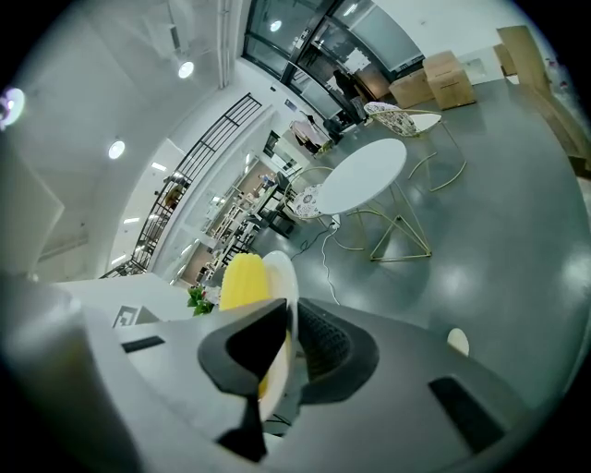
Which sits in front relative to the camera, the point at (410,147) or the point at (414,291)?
the point at (414,291)

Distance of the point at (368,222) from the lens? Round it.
about 1.2 metres

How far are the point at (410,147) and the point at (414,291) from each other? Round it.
about 1.6 metres

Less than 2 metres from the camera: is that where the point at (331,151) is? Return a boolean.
false

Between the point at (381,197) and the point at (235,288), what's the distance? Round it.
about 1.5 metres

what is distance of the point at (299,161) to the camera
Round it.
about 5.1 metres

